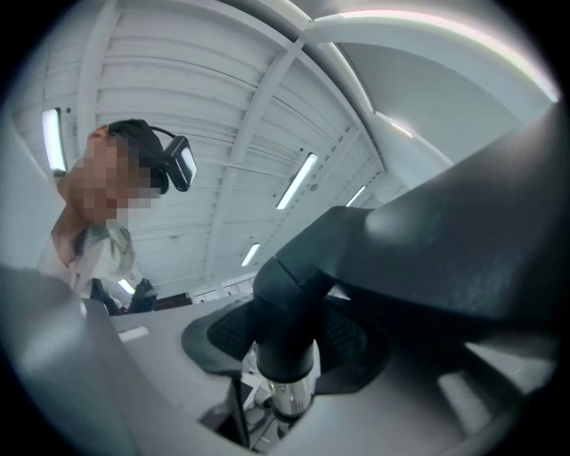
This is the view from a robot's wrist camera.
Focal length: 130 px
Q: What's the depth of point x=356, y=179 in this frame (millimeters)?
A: 4187 mm
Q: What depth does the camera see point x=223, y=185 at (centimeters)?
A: 186.0 cm
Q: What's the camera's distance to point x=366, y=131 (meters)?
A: 2.208 m
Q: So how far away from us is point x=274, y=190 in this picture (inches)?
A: 104.1 in
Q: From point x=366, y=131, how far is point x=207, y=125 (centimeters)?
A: 292.2 cm
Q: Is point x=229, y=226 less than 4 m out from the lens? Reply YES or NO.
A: YES
